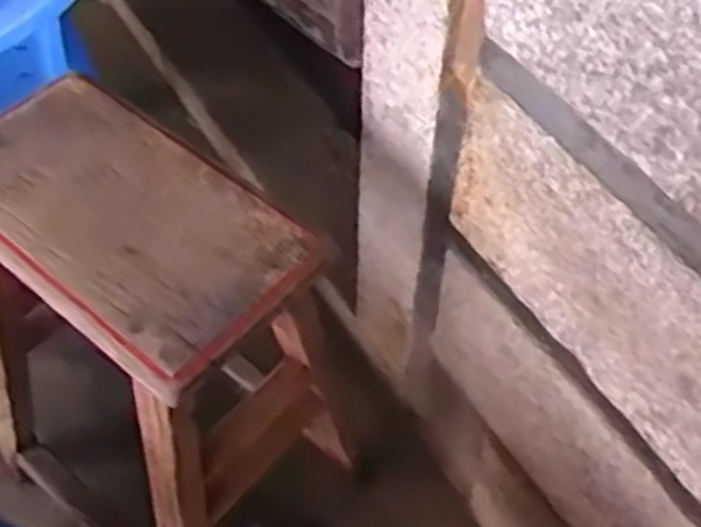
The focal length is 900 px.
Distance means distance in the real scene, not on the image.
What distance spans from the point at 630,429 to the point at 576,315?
0.10m

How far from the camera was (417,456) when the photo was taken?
1.16m

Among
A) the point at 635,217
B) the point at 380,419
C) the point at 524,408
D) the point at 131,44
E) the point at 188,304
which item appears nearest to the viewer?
the point at 635,217

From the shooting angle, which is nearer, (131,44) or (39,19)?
(39,19)

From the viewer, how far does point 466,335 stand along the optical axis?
34.86 inches

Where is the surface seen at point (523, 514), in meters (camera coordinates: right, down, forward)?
(0.187, 0.269, 0.988)

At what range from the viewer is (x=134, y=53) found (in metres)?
1.66

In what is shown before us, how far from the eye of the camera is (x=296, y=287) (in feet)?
2.23

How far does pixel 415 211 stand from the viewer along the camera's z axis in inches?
33.84

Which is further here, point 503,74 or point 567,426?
point 567,426

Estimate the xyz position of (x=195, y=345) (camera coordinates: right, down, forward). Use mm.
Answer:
(-110, 57, 643)

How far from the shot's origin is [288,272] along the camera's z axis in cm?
68.0

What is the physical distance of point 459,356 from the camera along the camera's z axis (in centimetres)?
91.5

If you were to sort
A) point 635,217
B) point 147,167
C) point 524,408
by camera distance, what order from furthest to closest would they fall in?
point 524,408, point 147,167, point 635,217

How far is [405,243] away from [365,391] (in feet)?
0.92

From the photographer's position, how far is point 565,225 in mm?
642

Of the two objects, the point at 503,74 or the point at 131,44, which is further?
the point at 131,44

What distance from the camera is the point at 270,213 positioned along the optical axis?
716 mm

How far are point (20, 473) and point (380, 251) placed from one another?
1.673 feet

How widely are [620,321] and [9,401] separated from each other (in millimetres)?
677

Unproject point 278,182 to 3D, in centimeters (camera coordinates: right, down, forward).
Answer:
(-11.7, -13.3, 146.2)

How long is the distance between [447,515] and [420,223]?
17.88 inches

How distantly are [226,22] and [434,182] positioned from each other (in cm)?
87.5
